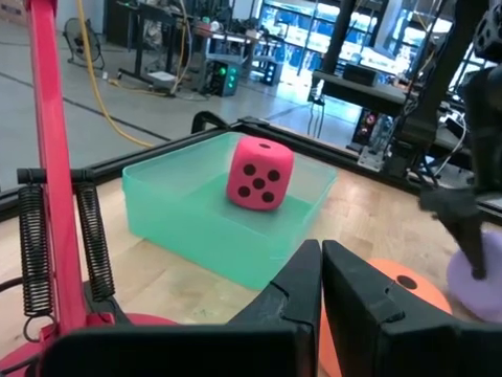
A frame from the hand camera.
In gripper-forward terms, how far away is the red die from the tips in centimeters? Roughly is fine. Tell me briefly.
Answer: About 33 cm, forward only.
In gripper-forward terms, how far away is the teal tray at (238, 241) from the tips in centimeters? Roughly is fine. Tell me briefly.
Answer: About 18 cm, forward only.
Please say if the teal tray is on the left or right of the tool. Tell me briefly.
Answer: Easy: left.
Test item: indicate whether the red die is located left or right of the gripper. Tell me briefly.
Answer: Looks like left.
